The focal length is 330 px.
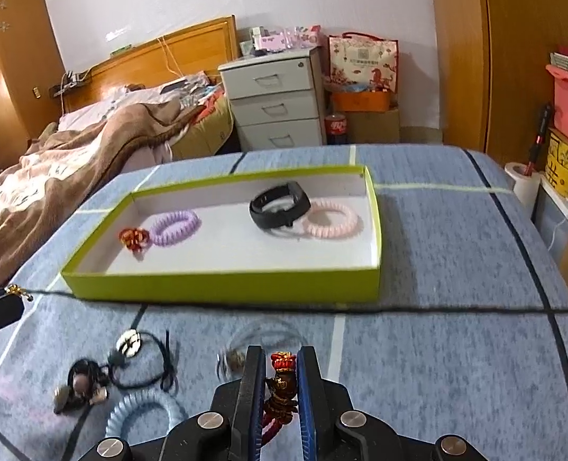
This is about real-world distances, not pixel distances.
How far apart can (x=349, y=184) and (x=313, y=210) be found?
49 millimetres

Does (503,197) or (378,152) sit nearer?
(503,197)

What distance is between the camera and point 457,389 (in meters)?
0.145

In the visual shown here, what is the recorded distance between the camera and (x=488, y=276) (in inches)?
8.09

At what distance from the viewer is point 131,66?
5.606 feet

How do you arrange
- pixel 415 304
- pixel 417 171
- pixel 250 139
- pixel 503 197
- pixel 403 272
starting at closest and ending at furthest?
pixel 415 304 → pixel 403 272 → pixel 503 197 → pixel 417 171 → pixel 250 139

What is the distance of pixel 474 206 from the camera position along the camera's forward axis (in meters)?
0.278

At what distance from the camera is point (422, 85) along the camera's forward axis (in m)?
1.521

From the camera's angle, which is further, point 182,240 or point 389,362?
point 182,240

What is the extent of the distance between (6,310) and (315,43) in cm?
162.0

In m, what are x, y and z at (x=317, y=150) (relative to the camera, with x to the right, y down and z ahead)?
(0.045, -0.109, 0.429)

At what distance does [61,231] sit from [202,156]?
2.901ft

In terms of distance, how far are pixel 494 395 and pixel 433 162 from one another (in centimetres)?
29.0

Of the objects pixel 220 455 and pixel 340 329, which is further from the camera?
pixel 340 329

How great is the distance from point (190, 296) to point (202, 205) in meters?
0.151

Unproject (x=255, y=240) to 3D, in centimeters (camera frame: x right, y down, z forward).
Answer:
(-2.5, 0.9, 28.6)

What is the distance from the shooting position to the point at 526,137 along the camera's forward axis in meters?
0.810

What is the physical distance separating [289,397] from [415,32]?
1.810m

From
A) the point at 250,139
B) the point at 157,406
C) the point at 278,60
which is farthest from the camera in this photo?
the point at 250,139

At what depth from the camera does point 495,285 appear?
0.646 feet

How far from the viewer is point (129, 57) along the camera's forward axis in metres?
1.679

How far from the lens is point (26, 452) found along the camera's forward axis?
0.432ft

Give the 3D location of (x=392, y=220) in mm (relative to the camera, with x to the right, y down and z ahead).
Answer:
(96, -11, 281)
